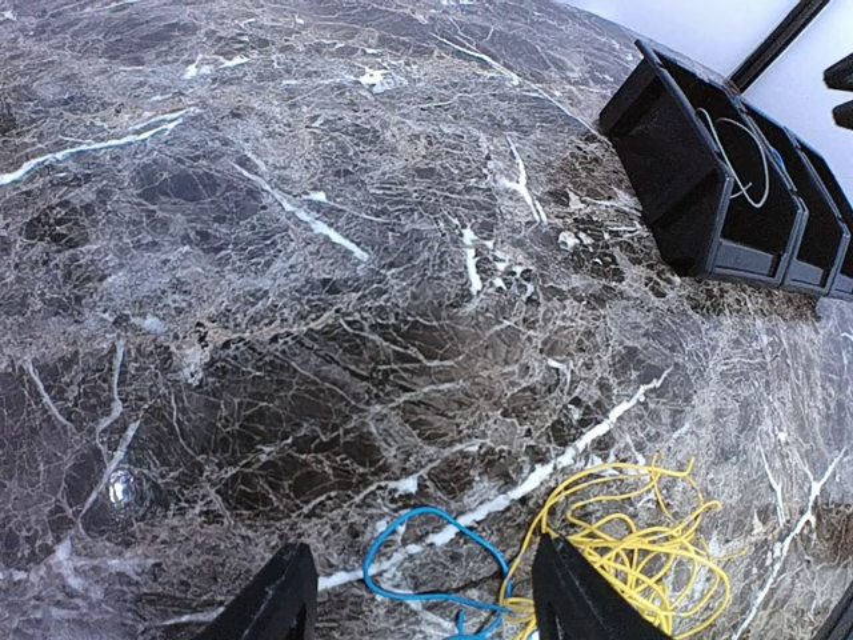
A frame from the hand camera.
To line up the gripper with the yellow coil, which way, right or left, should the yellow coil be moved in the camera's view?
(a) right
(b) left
(b)
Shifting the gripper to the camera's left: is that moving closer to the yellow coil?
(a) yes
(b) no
(b)
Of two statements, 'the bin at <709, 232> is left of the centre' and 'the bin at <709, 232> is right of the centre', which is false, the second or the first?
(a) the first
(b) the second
(a)
